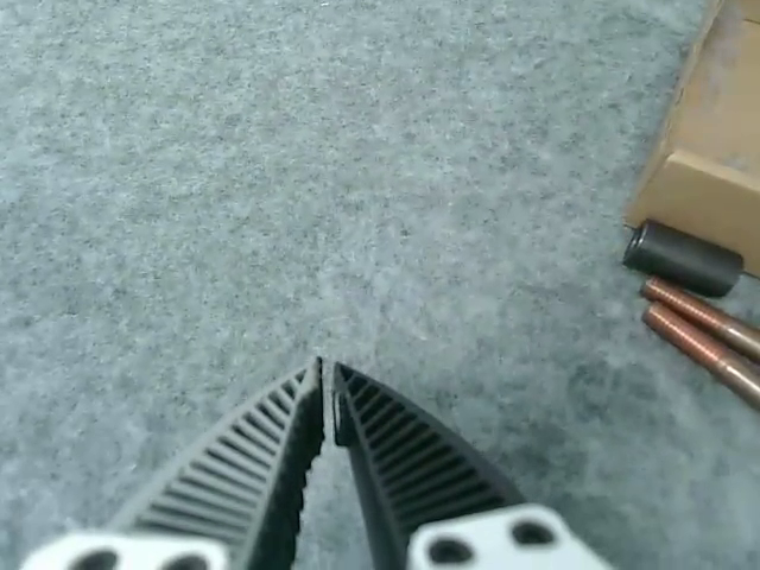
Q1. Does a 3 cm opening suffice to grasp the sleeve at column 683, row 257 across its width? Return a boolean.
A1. true

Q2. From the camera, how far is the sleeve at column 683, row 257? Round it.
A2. 0.18 m

